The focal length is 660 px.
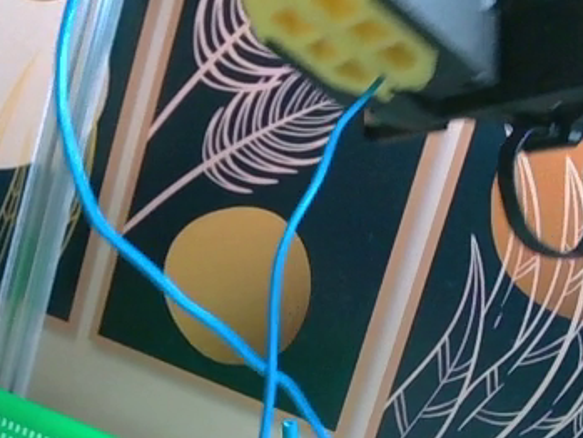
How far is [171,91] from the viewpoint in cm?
76.1

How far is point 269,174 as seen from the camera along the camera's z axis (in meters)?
0.728

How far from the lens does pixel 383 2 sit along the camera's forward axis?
0.502ft

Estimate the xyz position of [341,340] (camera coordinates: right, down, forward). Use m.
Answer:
(0.053, 0.129, 0.702)

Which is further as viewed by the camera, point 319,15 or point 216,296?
point 216,296

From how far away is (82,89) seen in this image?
77.8 cm

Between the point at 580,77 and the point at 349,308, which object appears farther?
the point at 349,308

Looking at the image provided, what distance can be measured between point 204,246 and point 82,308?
0.180 metres

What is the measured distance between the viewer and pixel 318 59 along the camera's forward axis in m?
0.186

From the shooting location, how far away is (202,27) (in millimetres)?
749

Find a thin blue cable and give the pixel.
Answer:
(278,269)

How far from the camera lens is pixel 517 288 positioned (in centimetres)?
65.0

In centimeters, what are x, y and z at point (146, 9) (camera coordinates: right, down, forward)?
(-16.8, -24.2, 76.8)

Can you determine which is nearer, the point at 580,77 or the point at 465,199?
the point at 580,77

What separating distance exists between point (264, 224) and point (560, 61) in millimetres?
569

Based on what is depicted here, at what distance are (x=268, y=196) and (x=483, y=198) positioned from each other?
0.745 ft

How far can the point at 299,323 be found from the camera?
0.717m

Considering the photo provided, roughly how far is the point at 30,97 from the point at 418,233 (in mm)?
452
